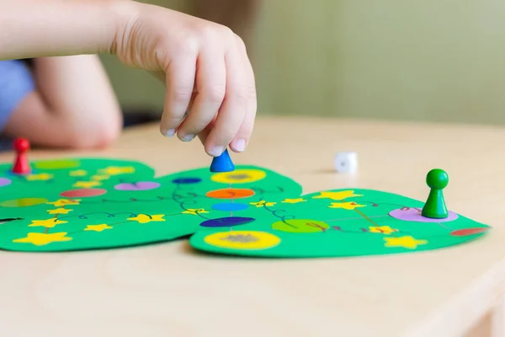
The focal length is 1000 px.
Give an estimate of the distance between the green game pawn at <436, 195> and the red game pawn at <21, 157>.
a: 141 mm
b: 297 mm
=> b: 297 mm
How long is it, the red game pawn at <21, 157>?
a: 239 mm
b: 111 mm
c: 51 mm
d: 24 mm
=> d: 24 mm
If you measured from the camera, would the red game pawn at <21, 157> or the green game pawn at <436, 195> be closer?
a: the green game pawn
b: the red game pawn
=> a: the green game pawn
